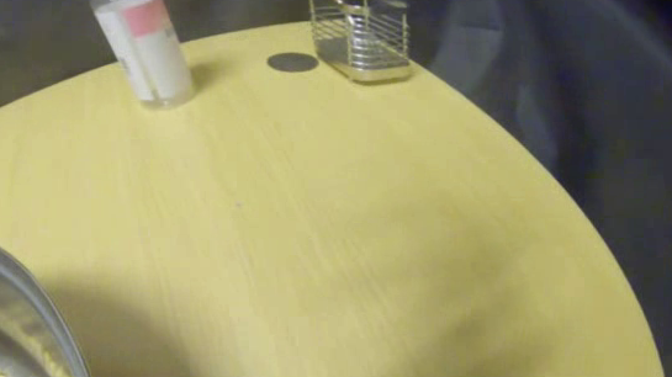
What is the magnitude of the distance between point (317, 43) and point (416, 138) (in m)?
0.18

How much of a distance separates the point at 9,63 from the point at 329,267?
1.620ft

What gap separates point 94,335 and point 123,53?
0.911ft

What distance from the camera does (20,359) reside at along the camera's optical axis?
0.439ft

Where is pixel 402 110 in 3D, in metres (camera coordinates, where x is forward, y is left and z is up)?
(0.375, -0.069, 0.086)

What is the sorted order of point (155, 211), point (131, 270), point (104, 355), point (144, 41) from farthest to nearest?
point (144, 41)
point (155, 211)
point (131, 270)
point (104, 355)

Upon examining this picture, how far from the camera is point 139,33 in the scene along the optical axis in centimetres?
29.4

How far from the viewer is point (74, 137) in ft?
1.09

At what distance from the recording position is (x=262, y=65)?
43.2 centimetres

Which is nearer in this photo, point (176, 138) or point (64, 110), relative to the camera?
point (176, 138)

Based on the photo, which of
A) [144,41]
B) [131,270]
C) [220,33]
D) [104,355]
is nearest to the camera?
[104,355]

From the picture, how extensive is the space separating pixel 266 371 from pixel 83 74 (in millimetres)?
497

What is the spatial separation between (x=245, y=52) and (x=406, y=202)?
306mm

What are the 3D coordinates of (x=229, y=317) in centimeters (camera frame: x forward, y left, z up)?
(20.4, 5.8, -8.2)

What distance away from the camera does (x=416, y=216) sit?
27.6 cm

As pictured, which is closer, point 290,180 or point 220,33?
point 290,180

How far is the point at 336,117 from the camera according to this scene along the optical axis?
356 mm

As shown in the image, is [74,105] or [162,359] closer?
[162,359]

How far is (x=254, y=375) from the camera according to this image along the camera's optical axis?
0.18 metres

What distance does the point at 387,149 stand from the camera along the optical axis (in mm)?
327

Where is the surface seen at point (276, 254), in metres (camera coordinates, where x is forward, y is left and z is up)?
(0.240, 0.037, -0.046)

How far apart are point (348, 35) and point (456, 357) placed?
1.039ft

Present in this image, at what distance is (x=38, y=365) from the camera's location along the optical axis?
132 millimetres
